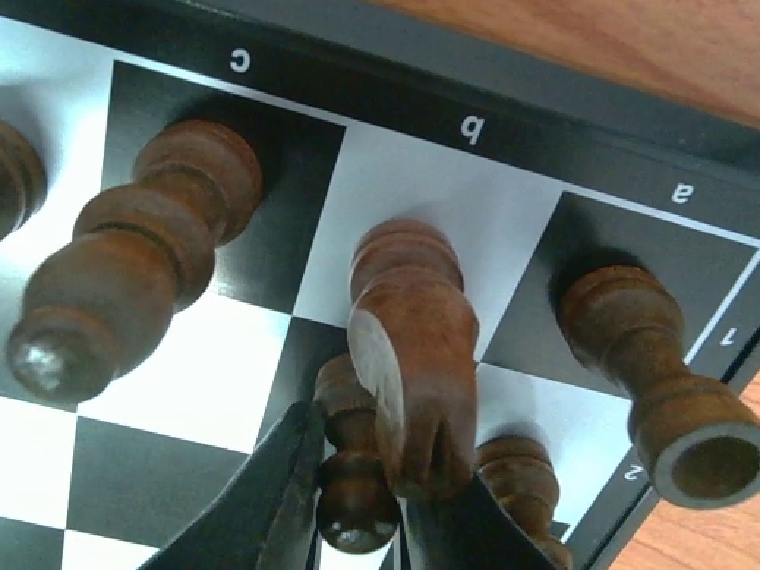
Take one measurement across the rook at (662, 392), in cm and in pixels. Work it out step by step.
Physical size: about 3.3 cm
Edge pixels: (580, 278), (742, 501)
Size in the image = sqrt((742 - 580)^2 + (501 - 278)^2) = 276 px
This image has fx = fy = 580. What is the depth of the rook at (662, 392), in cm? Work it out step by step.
Depth = focal length * physical size / size in the image = 580 * 3.3 / 276 = 6.9 cm
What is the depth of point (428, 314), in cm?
6.1
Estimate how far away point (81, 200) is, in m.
0.083
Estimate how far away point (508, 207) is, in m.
0.082
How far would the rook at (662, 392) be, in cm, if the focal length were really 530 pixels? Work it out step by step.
Depth = focal length * physical size / size in the image = 530 * 3.3 / 276 = 6.3 cm
